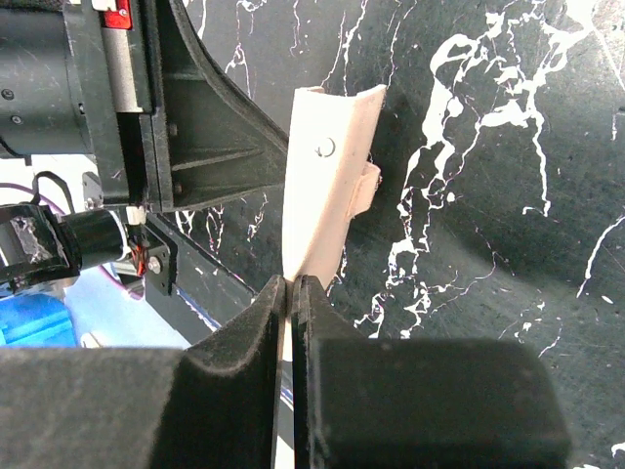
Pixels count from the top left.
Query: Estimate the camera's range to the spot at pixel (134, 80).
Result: roughly 13.6 cm
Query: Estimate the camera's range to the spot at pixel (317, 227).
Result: roughly 13.9 cm
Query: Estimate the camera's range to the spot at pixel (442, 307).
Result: roughly 21.3 cm
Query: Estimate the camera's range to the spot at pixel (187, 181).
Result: roughly 18.4 cm
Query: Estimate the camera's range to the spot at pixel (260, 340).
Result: roughly 8.1 cm
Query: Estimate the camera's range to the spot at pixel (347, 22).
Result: roughly 20.4 cm
